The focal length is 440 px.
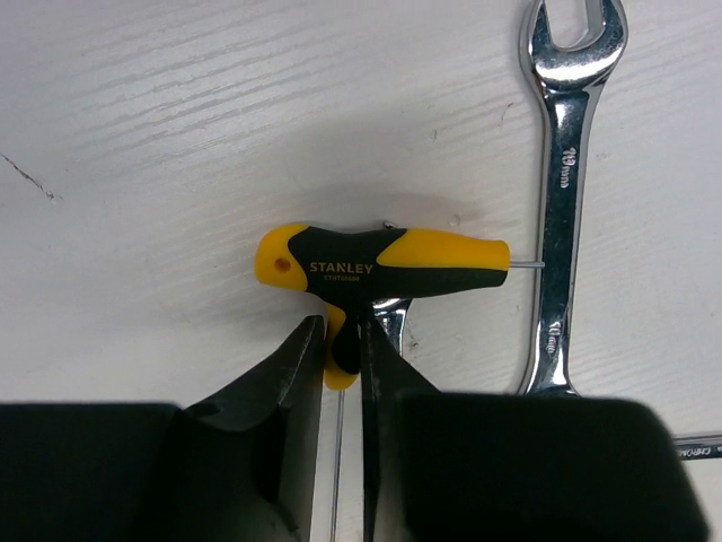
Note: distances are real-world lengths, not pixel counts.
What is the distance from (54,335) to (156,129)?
0.08 meters

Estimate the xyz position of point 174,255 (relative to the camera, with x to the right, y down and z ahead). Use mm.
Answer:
(-58, -7, 141)

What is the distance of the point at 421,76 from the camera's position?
13.4cm

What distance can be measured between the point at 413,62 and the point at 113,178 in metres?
0.10

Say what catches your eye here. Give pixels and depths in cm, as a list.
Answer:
- silver wrench (561, 192): 15.0 cm
- yellow-and-black T-handled driver (384, 262): 12.7 cm

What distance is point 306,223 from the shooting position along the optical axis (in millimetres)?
143

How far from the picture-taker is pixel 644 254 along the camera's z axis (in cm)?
16.3

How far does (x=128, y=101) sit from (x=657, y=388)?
22.4 centimetres

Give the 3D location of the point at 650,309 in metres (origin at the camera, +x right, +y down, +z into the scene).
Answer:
(0.116, 0.012, 0.171)

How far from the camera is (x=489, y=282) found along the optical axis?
130mm

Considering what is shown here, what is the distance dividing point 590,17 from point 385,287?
0.10 m

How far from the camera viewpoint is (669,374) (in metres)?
0.18

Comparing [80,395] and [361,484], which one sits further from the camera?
[361,484]

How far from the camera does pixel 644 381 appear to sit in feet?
0.60

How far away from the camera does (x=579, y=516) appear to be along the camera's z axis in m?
0.03

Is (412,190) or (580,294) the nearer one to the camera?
(412,190)

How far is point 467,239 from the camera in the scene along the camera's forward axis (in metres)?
0.13

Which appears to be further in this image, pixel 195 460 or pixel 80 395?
pixel 80 395
